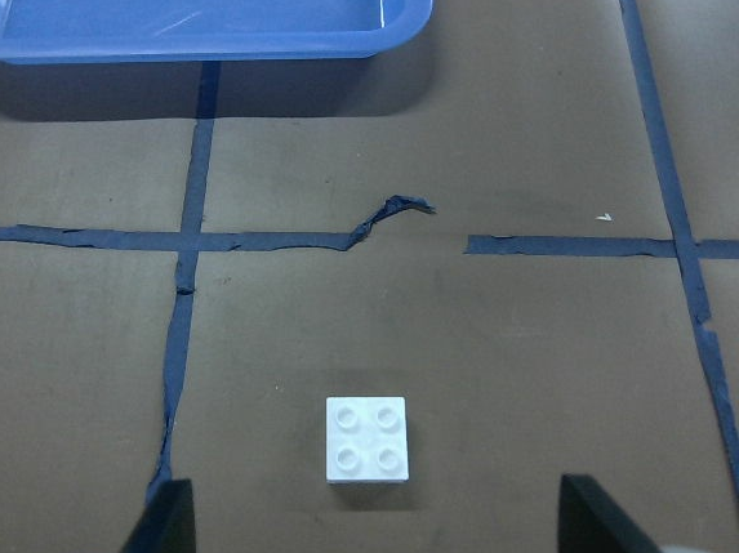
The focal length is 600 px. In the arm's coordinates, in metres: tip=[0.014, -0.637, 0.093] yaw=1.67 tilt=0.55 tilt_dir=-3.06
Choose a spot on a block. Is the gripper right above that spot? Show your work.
Block: pixel (365, 427)
Spot straight below the gripper: (358, 514)
Gap right in the picture ≈ 0.003 m
Gap up in the picture ≈ 0.030 m
Picture right, in the arm's axes = (cos(yaw), sin(yaw)) = (cos(1.67), sin(1.67)) = (-0.099, 0.995)
Picture up, in the arm's axes = (-sin(yaw), cos(yaw)) = (-0.995, -0.099)
Move = gap right × picture right + gap up × picture up = 0.003 × (-0.099, 0.995) + 0.030 × (-0.995, -0.099) = (-0.030, 0.000) m
New position = tip + move = (0.014, -0.637) + (-0.030, 0.000) = (-0.016, -0.637) m
Length of the move = √((-0.030)² + 0.000²) = 0.030 m
Lined up (within 0.02 m)? 0.030 ≥ 0.02, so no
